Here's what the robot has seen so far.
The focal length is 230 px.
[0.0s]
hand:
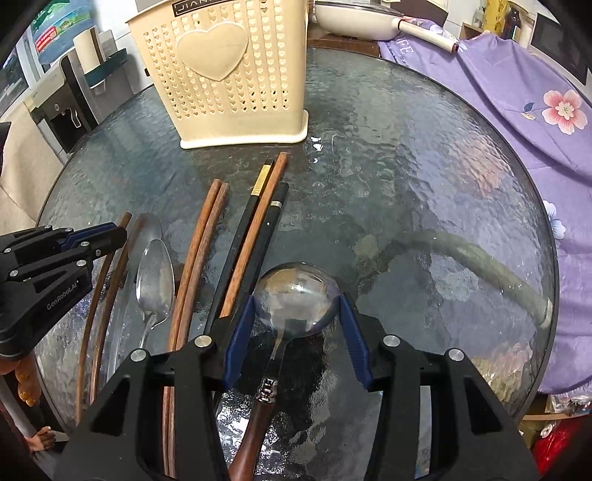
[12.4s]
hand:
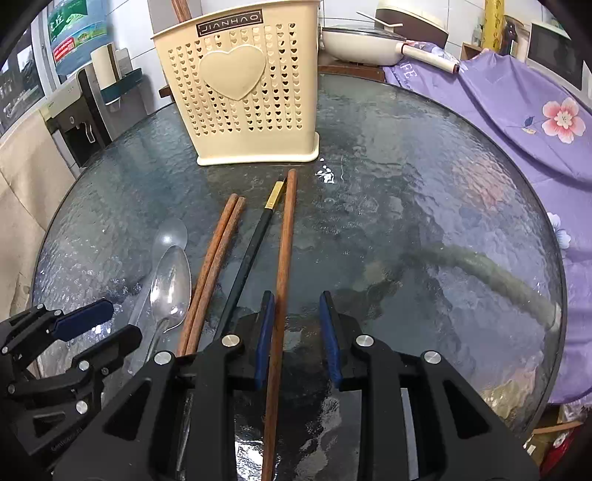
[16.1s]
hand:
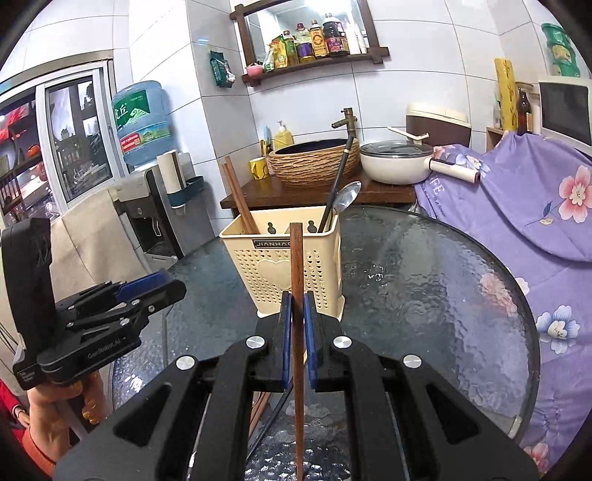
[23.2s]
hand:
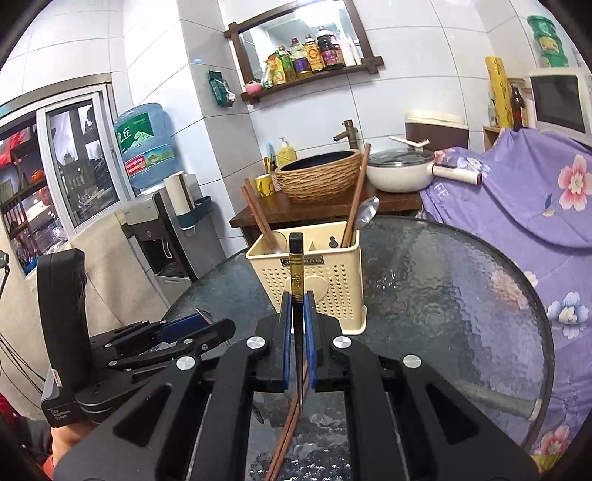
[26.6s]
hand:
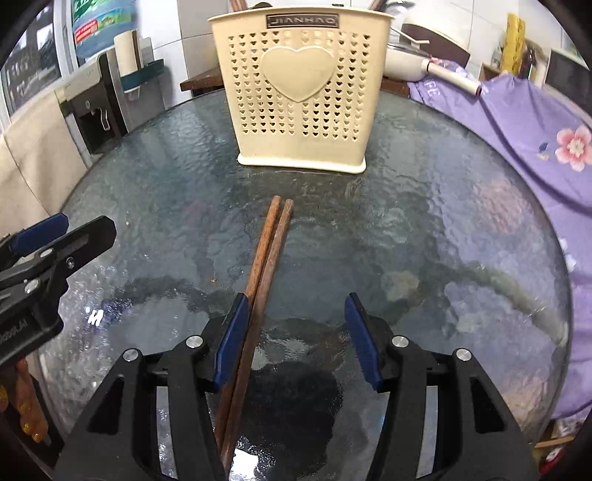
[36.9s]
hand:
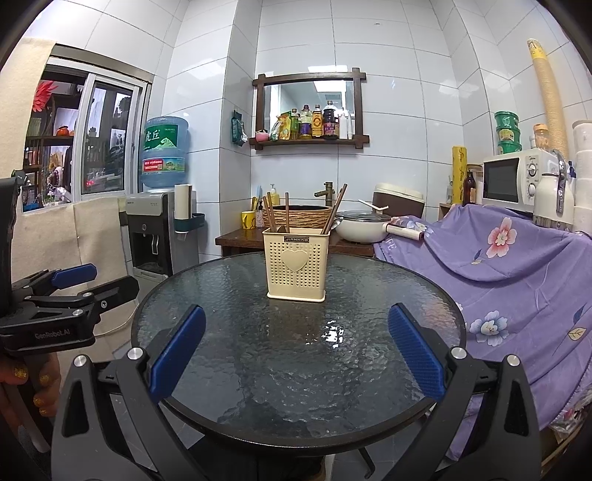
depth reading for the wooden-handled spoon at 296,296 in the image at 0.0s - 11.1 cm.
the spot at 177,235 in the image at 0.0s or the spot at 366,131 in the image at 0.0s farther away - The spot at 366,131 in the image at 0.0s.
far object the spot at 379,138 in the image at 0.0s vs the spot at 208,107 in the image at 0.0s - The spot at 379,138 in the image at 0.0s.
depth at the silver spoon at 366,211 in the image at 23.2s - 26.9 cm.
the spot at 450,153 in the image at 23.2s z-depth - 65.9 cm.
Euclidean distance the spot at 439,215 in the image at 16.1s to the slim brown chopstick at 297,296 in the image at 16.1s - 67.3 cm.
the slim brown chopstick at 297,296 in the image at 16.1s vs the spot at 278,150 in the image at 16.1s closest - The slim brown chopstick at 297,296 in the image at 16.1s.
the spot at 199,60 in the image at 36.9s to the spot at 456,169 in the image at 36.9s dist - 172.0 cm.
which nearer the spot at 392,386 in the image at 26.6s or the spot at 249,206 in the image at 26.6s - The spot at 392,386 in the image at 26.6s.
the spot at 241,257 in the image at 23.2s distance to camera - 64.1 cm.
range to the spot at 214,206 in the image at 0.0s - 15.7 cm.
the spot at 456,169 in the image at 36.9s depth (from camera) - 104.8 cm.
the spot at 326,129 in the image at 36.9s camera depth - 122.9 cm.
